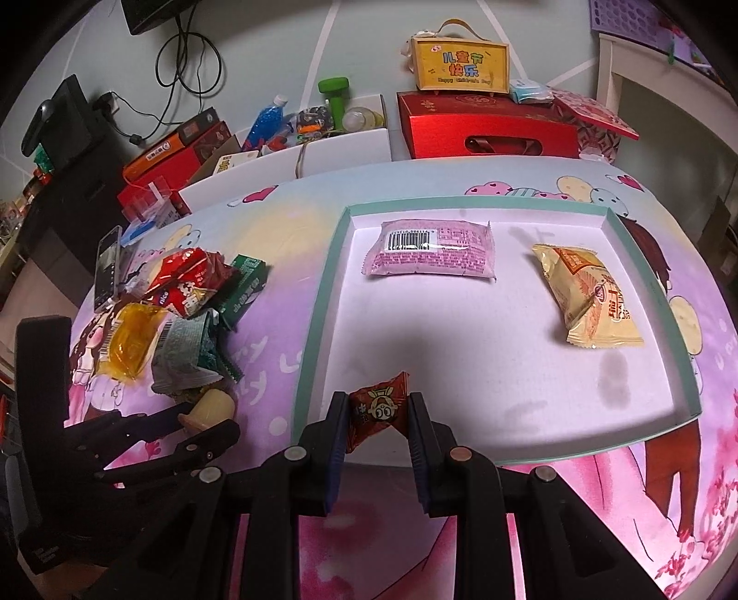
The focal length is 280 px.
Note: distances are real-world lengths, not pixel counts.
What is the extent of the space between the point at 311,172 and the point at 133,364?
1.257 feet

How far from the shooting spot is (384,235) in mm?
221

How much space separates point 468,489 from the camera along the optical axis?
6.2cm

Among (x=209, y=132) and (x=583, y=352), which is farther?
(x=209, y=132)

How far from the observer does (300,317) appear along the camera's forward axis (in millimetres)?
235

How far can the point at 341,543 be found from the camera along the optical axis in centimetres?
13.7

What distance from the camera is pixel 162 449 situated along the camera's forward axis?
18.6 centimetres

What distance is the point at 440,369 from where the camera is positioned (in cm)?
18.8

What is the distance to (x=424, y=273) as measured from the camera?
235mm

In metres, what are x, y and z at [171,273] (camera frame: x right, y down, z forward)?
(-0.151, -0.039, 0.171)

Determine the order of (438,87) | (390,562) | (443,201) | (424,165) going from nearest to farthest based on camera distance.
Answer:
(390,562) < (443,201) < (424,165) < (438,87)

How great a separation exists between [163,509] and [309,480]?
44 mm

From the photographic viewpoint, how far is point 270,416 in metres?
0.19

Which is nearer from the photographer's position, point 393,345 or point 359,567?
point 359,567

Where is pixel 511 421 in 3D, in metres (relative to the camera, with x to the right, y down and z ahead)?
(0.087, 0.061, 0.158)

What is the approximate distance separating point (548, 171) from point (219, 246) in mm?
459

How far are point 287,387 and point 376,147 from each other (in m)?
0.38
